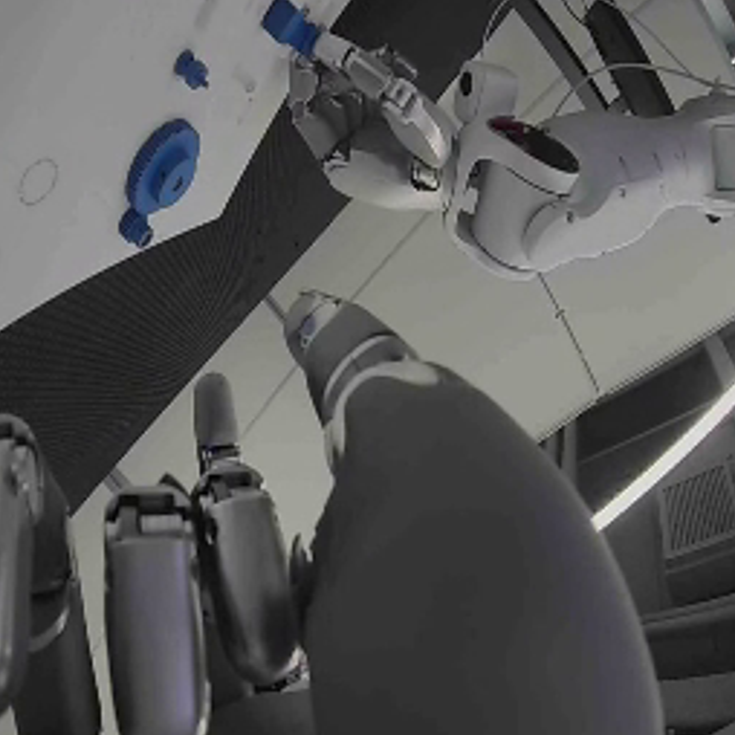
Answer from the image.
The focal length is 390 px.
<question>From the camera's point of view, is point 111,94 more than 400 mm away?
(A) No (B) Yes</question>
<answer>(A)</answer>
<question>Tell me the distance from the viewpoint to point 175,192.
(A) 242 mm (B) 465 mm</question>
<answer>(A)</answer>
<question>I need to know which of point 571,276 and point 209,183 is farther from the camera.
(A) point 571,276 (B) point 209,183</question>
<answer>(A)</answer>
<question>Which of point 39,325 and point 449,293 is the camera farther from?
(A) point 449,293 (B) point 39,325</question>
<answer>(A)</answer>
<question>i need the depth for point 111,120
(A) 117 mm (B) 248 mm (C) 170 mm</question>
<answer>(C)</answer>
